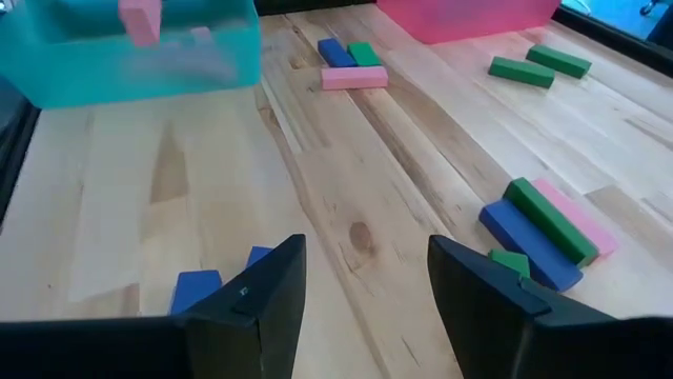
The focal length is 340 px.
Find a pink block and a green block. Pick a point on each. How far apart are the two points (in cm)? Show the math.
Pink block: at (585, 224), depth ≈ 24.7 cm
Green block: at (529, 200), depth ≈ 25.4 cm
Offset in the image plane ≈ 4.1 cm
Depth offset = 25.4 - 24.7 = 0.7 cm
Straight-line distance = √(offset in the image plane² + depth offset²) = √(4.1² + 0.7²) = 4.2 cm
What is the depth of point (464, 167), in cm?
31.1
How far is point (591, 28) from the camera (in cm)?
51.3
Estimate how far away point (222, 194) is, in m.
0.282
